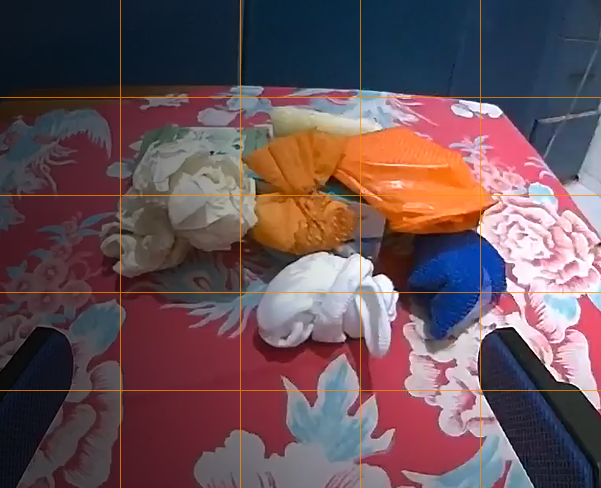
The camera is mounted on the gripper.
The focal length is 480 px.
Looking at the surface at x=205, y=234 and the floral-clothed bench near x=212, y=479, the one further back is the surface at x=205, y=234.
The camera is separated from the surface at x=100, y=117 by 0.434 meters.
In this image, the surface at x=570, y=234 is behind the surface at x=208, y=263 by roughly 0.047 meters.
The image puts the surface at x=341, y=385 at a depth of 0.236 meters.
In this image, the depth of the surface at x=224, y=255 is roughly 0.299 meters.
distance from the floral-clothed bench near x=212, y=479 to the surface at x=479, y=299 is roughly 0.164 meters
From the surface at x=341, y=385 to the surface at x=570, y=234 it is 0.232 meters.
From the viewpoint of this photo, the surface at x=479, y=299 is 0.252 meters away.
